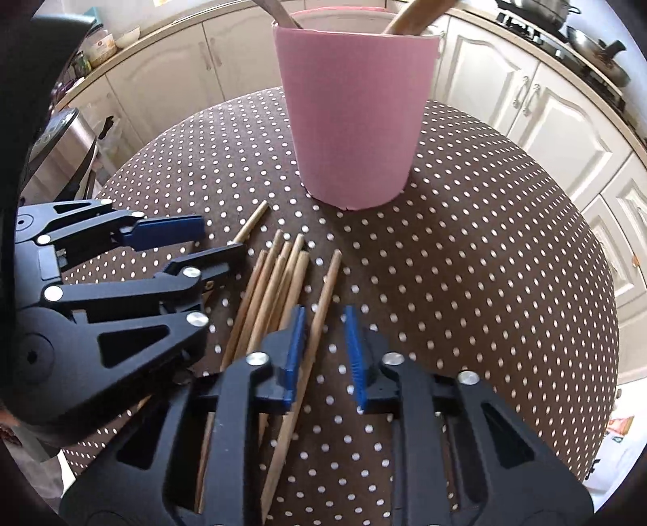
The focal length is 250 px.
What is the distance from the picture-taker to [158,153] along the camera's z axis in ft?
0.70

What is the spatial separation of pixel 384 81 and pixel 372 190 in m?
0.07

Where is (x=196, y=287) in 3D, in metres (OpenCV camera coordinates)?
(-0.060, 0.018, 0.105)

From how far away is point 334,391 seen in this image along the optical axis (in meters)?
0.12

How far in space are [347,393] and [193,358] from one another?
78 millimetres

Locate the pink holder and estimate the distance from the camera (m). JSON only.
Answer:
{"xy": [352, 117], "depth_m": 0.099}

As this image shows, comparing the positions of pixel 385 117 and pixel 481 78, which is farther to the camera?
pixel 481 78

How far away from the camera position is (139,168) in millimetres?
203

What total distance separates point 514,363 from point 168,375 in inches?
7.19

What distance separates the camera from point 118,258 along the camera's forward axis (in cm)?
15.5

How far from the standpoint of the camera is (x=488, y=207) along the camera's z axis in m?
0.16

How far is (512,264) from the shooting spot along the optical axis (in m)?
0.14

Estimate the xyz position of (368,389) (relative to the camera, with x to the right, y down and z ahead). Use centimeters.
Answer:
(1.4, 4.6, 7.2)

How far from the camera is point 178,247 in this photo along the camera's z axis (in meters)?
0.16

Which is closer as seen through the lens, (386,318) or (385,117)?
(385,117)

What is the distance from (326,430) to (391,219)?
0.14 meters

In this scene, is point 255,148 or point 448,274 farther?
point 255,148

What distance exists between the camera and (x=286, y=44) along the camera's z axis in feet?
0.25
